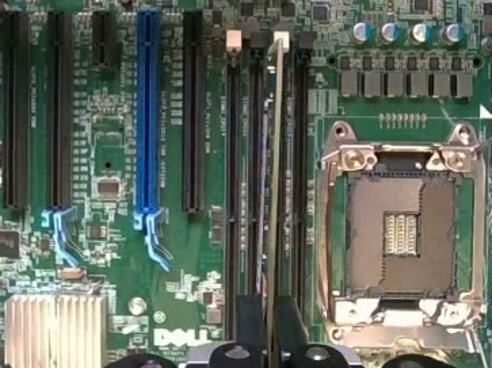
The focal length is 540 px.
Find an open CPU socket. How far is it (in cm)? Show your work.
Pixel: (401, 242)
Endpoints: (315, 238), (483, 240)
Apparent span = √((483 - 315)² + (240 - 238)²) = 168 px
Real span ≈ 7.8 cm
Depth = focal length · real span / apparent span = 540 · 7.8 / 168 = 25.1 cm
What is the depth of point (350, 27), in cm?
24.5
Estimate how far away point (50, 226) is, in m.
0.24
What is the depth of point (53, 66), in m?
0.24
